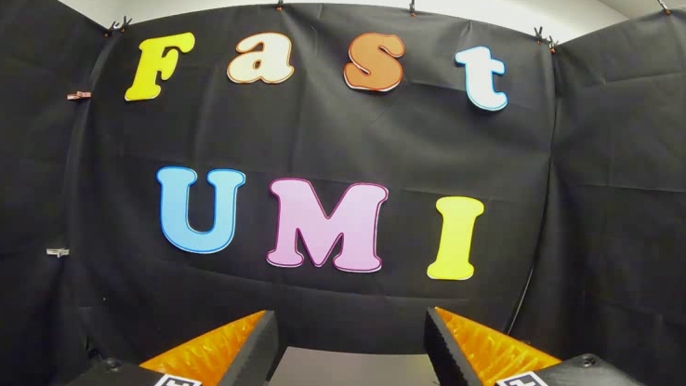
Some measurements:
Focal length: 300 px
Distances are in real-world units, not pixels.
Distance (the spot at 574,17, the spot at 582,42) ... 64.6 centimeters
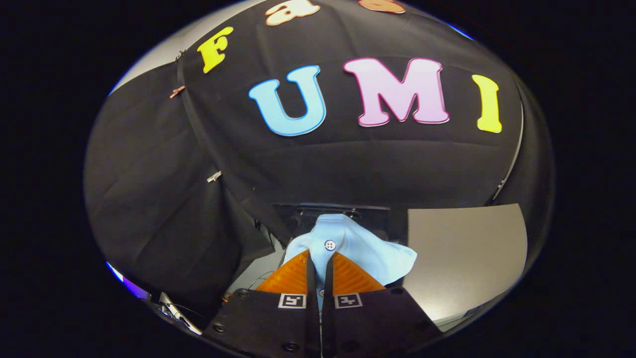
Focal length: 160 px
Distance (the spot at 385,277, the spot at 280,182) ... 82.6 centimeters
